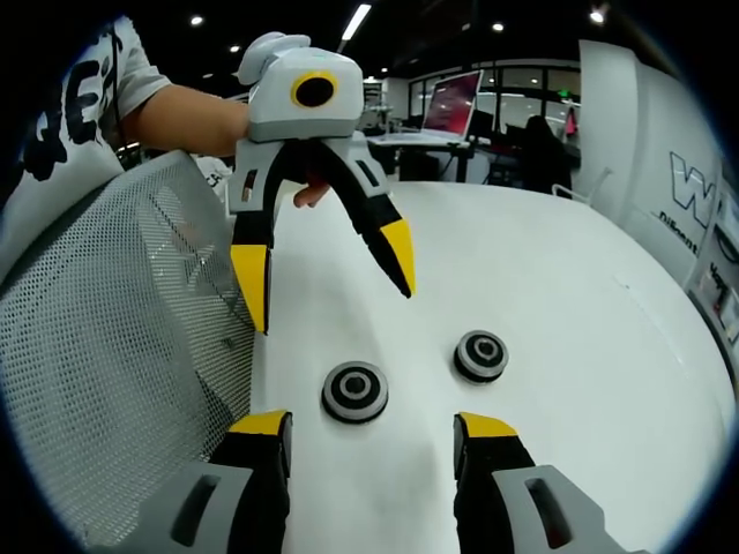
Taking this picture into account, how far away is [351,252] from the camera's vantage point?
294mm

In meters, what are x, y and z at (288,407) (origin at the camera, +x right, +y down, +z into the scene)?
(-0.058, 0.078, 0.148)

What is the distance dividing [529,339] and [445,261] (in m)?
0.137

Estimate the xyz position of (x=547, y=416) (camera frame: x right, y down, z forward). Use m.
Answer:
(0.135, 0.094, 0.134)

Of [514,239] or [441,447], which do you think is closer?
[441,447]

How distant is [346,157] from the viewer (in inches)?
5.76

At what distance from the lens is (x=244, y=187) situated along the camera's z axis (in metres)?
0.121

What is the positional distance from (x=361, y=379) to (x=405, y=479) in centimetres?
7.1

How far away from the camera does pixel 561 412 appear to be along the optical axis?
0.134m

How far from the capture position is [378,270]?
266 mm

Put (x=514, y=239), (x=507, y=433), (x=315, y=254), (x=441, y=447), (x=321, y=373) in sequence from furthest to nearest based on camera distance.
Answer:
1. (x=514, y=239)
2. (x=315, y=254)
3. (x=321, y=373)
4. (x=441, y=447)
5. (x=507, y=433)

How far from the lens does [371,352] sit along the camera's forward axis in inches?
7.31

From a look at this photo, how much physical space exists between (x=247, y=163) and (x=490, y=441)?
19.1 centimetres

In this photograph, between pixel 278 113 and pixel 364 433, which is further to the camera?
pixel 364 433

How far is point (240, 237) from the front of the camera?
0.118 metres

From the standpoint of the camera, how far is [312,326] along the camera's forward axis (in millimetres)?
205

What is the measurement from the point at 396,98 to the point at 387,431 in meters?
5.303

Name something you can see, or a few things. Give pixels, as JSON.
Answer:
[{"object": "ring", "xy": [331, 392]}]
